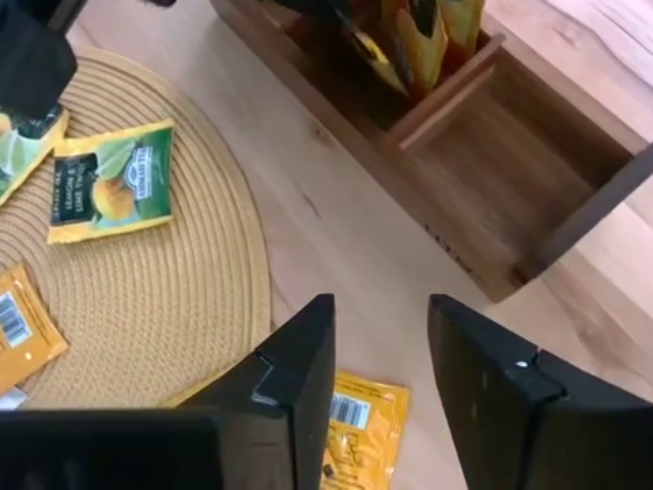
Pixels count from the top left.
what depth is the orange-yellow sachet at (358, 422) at 8.0 inches
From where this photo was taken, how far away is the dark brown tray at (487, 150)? 8.7 inches
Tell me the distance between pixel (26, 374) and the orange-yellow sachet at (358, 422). 7.0 inches
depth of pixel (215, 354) 9.0 inches
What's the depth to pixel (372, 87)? 9.6 inches
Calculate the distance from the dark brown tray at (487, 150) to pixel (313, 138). 3.7 inches
